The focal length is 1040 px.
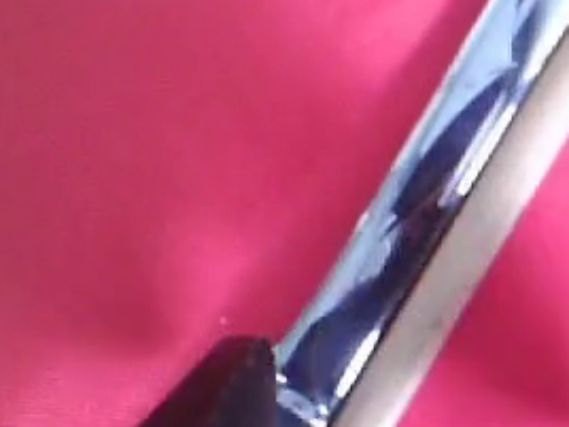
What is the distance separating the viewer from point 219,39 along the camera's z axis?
0.451 feet

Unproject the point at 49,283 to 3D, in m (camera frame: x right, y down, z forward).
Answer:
(-0.030, 0.009, 0.143)

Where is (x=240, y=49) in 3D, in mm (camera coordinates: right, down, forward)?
(-6, -21, 137)

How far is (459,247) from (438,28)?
0.028 metres

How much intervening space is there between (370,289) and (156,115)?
3.6 cm

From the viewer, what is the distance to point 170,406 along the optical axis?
10.1 centimetres

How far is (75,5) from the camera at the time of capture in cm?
14.1

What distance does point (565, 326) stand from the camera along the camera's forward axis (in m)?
0.132

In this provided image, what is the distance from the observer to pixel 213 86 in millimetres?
138

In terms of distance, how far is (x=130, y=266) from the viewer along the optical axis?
0.141m

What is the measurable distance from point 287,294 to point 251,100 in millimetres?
26

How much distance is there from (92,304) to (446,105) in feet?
0.173

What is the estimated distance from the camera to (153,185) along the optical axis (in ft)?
0.460

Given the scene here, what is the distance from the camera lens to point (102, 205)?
142 mm

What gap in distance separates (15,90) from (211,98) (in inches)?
1.01

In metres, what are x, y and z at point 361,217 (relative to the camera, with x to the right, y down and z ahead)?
(0.010, 0.001, 0.135)

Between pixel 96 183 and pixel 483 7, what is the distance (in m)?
0.055

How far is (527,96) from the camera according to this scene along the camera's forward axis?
0.424ft
